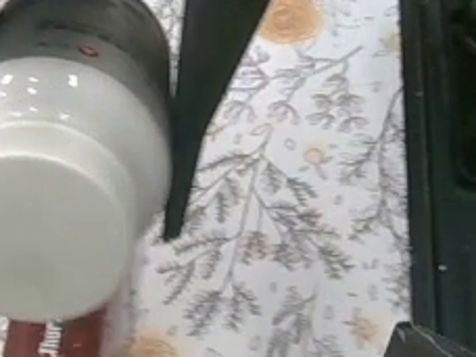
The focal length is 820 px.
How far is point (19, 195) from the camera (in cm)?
14.4
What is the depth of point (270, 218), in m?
0.394
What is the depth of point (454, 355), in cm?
12.1
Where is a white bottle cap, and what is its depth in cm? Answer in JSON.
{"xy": [36, 209], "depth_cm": 14.5}
